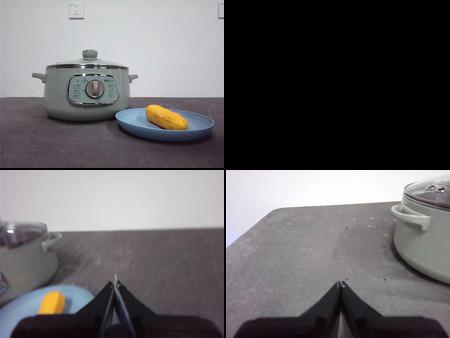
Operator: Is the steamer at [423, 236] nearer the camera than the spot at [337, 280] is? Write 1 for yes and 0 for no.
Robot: 1
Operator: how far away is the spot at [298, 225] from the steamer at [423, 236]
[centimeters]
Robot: 42.6 centimetres
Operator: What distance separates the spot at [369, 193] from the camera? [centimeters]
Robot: 74.9 centimetres
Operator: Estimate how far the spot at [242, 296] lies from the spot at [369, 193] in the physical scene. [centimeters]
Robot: 66.5 centimetres
